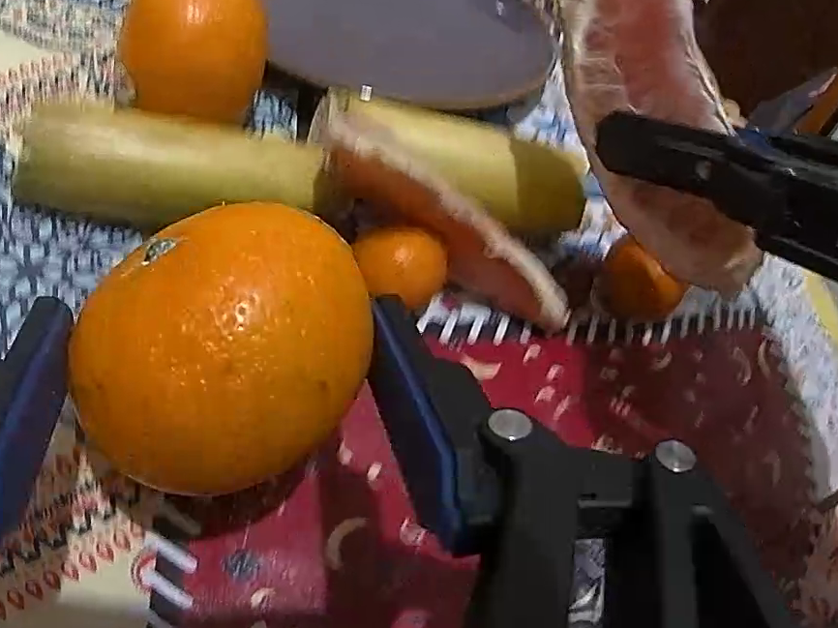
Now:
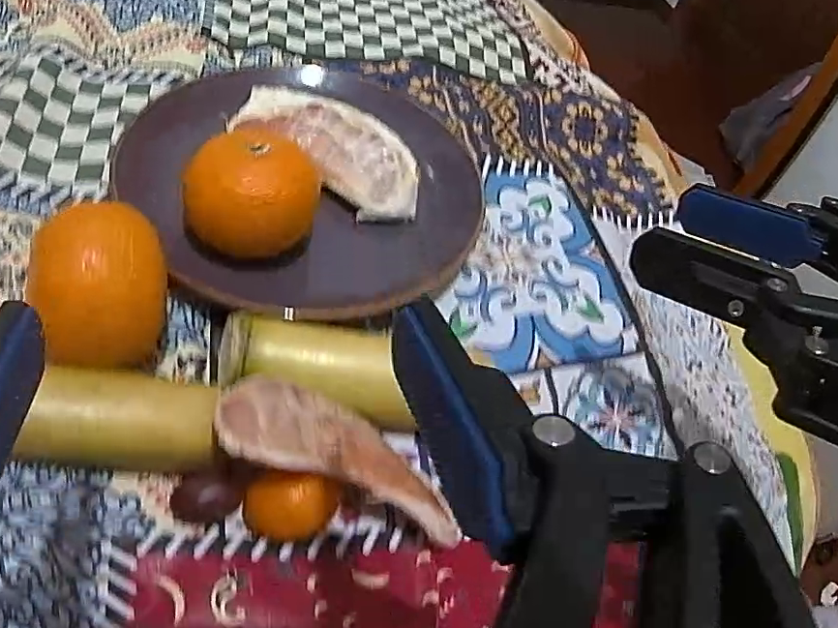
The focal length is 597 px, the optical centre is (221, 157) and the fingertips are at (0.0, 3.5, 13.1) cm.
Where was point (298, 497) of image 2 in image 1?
[406, 259]
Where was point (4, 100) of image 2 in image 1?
out of view
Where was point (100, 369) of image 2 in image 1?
[194, 124]
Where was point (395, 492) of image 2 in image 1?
[510, 252]
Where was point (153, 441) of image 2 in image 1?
[253, 191]
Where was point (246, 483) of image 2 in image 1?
[354, 238]
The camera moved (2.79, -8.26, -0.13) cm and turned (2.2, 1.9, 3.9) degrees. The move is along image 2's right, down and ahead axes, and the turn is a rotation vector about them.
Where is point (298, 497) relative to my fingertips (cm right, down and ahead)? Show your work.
Same point in image 1: (406, 259)
Lens distortion: too large to triangulate
Estimated depth ≈ 17.7 cm
Right of the camera ≈ 2.6 cm
Down from the camera ≈ 11.5 cm
Offset = (right, down, depth) - fingertips = (2.6, 11.5, 17.7) - (0.0, 3.5, 13.1) = (2.6, 8.0, 4.6) cm
Would closing now pinch that exact spot? no
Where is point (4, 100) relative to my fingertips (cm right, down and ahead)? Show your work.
Same point in image 1: out of view, so can't triangulate
Estimated depth ≈ 32.1 cm
Right of the camera ≈ -12.3 cm
Down from the camera ≈ -3.2 cm
Offset = (right, down, depth) - fingertips = (-12.3, -3.2, 32.1) - (0.0, 3.5, 13.1) = (-12.3, -6.7, 19.0) cm
Would closing now pinch that exact spot? no
